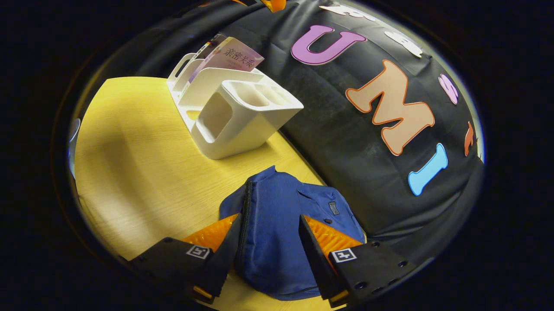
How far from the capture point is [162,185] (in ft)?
0.524

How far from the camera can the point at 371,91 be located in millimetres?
380

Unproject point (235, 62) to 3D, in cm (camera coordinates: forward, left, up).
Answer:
(27.3, 11.6, 29.7)

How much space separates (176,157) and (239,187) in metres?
0.145

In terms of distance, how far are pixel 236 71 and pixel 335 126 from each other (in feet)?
1.437

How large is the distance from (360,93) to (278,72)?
35.9 centimetres

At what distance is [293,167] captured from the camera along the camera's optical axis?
530 millimetres

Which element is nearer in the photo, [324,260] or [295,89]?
[324,260]

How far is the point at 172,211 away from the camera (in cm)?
15.0

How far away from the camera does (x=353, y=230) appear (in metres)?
0.335

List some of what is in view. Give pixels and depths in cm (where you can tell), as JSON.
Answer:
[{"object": "schoolbag", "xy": [281, 224]}, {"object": "black cloth wall", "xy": [346, 142], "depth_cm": 53.2}, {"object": "table", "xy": [138, 164]}, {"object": "pinkish book", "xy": [235, 58], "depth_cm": 25.6}, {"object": "bookshelf", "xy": [242, 116], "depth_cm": 20.4}]

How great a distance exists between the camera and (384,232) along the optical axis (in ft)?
1.885

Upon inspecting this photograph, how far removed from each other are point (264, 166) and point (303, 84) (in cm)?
43.0

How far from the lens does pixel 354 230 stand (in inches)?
13.38

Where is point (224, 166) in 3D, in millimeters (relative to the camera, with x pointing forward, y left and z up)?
(290, 120, -15)

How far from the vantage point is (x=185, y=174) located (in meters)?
0.207

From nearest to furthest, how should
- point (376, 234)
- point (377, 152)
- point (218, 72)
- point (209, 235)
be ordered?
point (209, 235) < point (218, 72) < point (377, 152) < point (376, 234)
